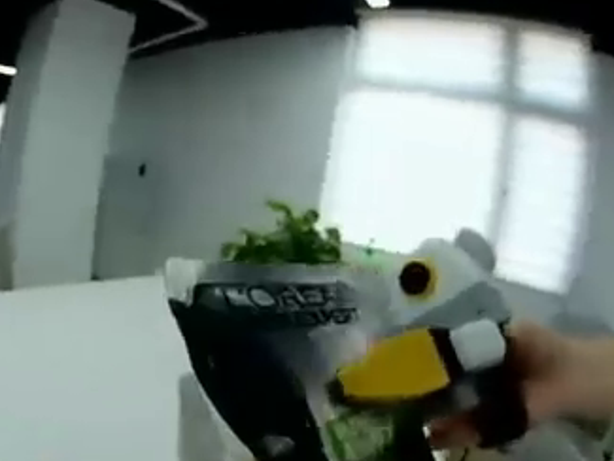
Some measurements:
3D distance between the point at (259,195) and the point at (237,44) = 140cm
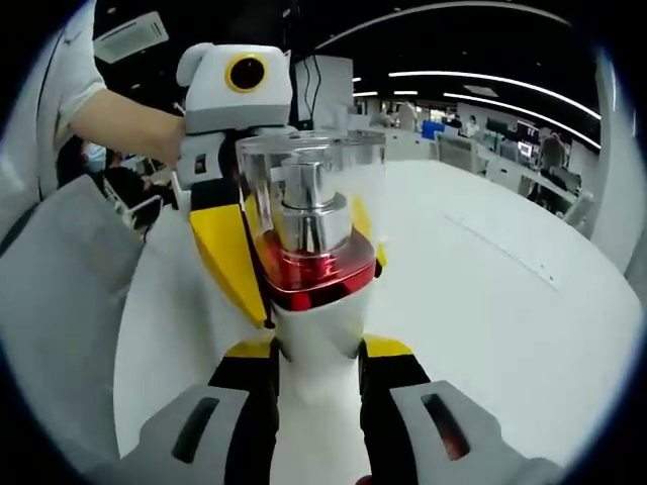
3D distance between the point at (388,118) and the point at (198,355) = 510cm
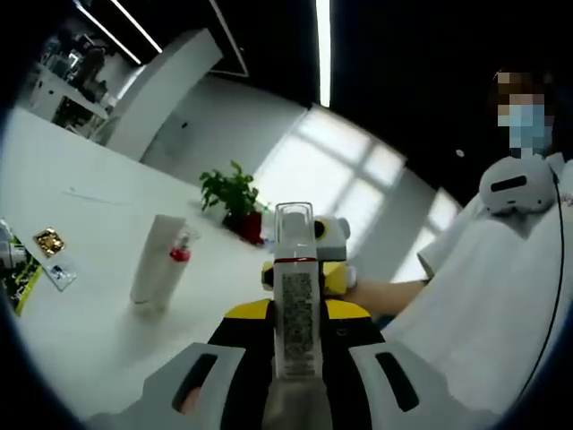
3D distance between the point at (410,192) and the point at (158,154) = 431cm
